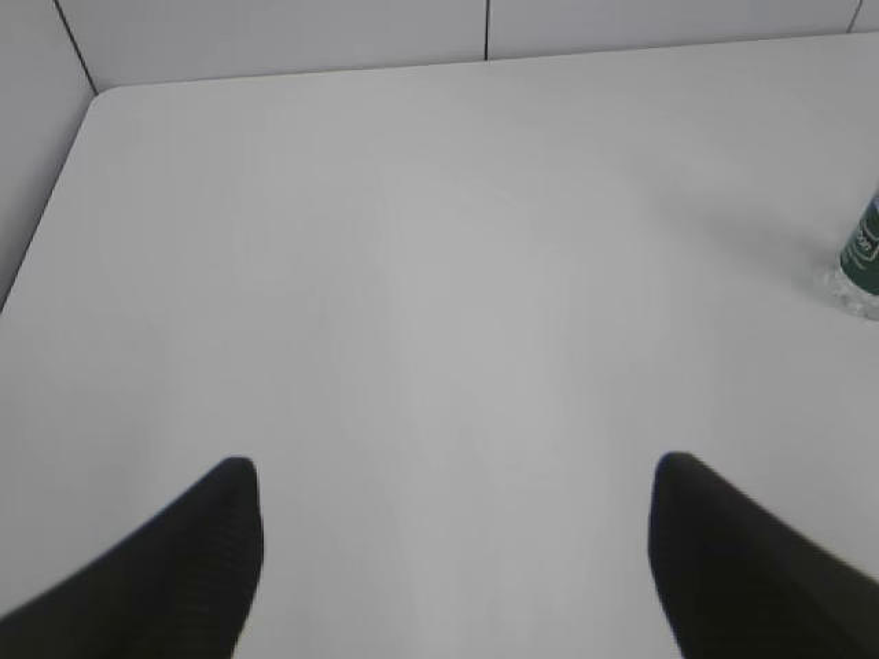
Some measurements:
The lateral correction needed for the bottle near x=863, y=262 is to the right.
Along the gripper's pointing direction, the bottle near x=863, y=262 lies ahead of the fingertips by 13.0 in.
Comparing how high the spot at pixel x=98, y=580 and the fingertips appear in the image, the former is lower.
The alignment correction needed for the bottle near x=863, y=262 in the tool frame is 10.7 in right and 2.3 in down.
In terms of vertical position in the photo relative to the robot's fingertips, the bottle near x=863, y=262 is further up.
